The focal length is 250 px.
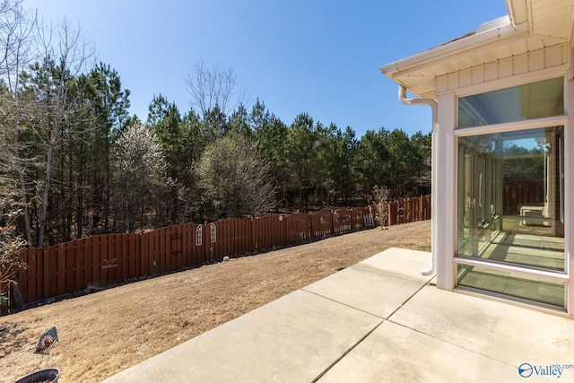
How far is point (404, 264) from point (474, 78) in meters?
2.87

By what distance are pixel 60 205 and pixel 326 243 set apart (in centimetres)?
1106

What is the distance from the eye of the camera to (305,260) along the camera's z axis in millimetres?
5113

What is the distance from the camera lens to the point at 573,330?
7.46ft

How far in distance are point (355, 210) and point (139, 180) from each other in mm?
10605

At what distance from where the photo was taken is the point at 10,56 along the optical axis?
210 inches

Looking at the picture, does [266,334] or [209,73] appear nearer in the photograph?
[266,334]

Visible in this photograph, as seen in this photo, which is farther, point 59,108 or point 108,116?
point 108,116

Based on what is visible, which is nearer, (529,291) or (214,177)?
(529,291)

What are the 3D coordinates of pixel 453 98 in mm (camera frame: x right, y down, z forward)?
(2025, -1135, 3072)

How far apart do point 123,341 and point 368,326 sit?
92.0 inches

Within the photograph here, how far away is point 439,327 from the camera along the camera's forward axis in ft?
7.75

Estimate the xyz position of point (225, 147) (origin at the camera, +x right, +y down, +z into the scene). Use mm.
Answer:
(-3074, -2199, 12633)

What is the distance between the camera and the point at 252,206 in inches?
502

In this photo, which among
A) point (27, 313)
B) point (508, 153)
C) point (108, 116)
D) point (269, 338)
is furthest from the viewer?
point (108, 116)

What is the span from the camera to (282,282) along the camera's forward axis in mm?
3738

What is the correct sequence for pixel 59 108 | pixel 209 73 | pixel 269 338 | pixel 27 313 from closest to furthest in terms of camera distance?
pixel 269 338 < pixel 27 313 < pixel 59 108 < pixel 209 73

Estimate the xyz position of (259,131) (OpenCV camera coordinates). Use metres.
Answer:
(-2.02, -4.43, 18.61)

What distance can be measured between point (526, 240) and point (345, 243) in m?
4.05

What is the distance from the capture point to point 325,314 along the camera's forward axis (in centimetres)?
263

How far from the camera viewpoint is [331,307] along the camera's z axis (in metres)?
2.79

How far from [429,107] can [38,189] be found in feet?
38.9

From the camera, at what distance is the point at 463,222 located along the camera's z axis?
3.22 meters
